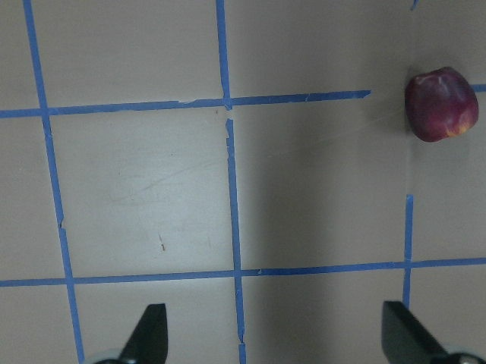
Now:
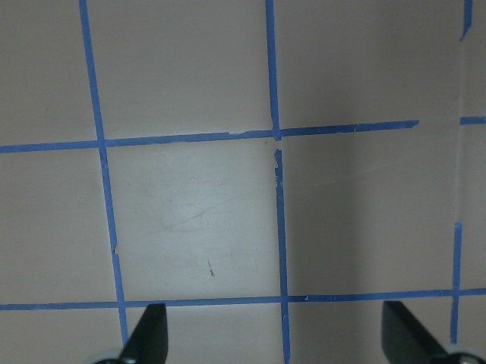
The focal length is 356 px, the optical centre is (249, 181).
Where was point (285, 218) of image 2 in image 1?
[237, 190]
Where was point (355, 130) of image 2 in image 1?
[307, 99]
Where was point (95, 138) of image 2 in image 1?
[37, 106]
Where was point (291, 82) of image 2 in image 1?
[241, 48]
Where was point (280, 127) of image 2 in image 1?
[231, 96]
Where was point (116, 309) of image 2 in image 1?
[64, 286]
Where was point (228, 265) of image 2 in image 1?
[179, 238]
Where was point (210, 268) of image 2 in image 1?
[161, 243]
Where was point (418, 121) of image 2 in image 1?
[369, 91]
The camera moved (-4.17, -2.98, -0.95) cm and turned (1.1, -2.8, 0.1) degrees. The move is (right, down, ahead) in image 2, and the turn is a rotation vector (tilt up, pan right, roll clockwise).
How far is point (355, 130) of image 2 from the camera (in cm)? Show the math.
Same point in image 1: (307, 99)
Lens distortion: small
Corrected for the turn = (307, 99) rotated by (-1.1, 2.8, -0.1) degrees = (325, 105)
Disparity in x = 325 - 355 = -30 px
Pixels from centre = 325 - 249 = 76 px
Depth = (focal length * move right - pixels from centre * move ahead) / disparity = (356 * (-4.17) - 76 * (-0.95)) / (-30) = (-1484.52 - (-72.2)) / (-30) = -1412.32 / (-30) = 47.1 cm
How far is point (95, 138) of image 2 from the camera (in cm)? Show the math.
Same point in image 1: (37, 106)
Lens distortion: small
Corrected for the turn = (37, 106) rotated by (-1.1, 2.8, -0.1) degrees = (61, 115)
Disparity in x = 61 - 95 = -34 px
Pixels from centre = 61 - 249 = -188 px
Depth = (focal length * move right - pixels from centre * move ahead) / disparity = (356 * (-4.17) - (-188) * (-0.95)) / (-34) = (-1484.52 - 178.6) / (-34) = -1663.12 / (-34) = 48.9 cm
